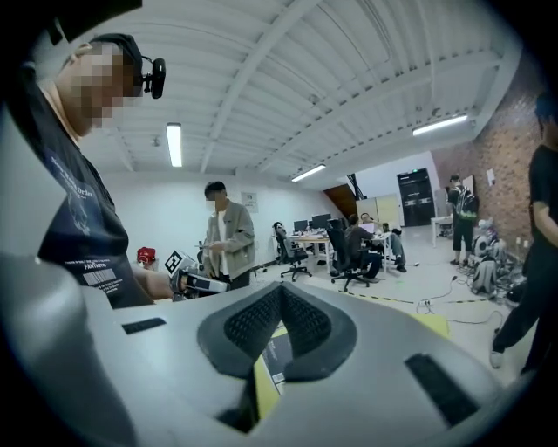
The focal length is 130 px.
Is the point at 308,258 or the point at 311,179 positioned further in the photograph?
the point at 311,179

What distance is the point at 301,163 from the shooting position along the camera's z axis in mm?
3929

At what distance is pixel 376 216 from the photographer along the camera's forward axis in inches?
192.57

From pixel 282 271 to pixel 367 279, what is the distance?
198.8cm

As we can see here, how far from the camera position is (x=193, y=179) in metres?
2.922

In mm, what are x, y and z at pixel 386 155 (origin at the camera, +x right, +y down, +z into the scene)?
(2902, -1733, 2810)

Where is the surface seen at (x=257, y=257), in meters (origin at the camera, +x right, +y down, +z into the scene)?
(-0.652, 1.106, 3.639)

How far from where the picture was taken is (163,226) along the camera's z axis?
240.1 centimetres

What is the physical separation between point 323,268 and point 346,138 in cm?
315.0

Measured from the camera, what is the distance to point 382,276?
1.901 meters

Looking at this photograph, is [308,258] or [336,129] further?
[308,258]

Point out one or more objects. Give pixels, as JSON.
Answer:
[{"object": "book", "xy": [276, 351]}]

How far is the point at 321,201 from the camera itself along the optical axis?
18.793 feet

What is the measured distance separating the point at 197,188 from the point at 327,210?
17.008 ft

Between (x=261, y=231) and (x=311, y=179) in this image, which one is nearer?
(x=261, y=231)

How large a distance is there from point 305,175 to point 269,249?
2.458m

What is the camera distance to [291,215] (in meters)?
4.640

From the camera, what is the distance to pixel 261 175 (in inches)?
161.63
